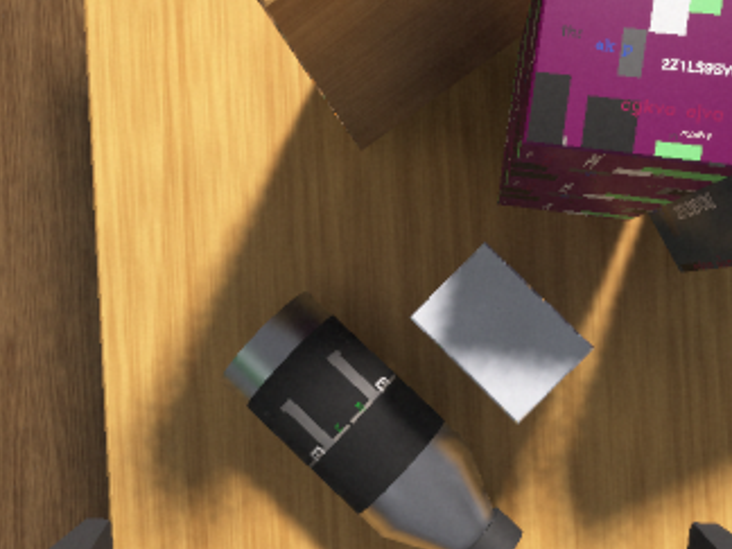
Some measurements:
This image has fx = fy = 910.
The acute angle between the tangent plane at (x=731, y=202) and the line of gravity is 0 deg.
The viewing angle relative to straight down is 6 deg.
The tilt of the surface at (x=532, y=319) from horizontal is 0 deg.
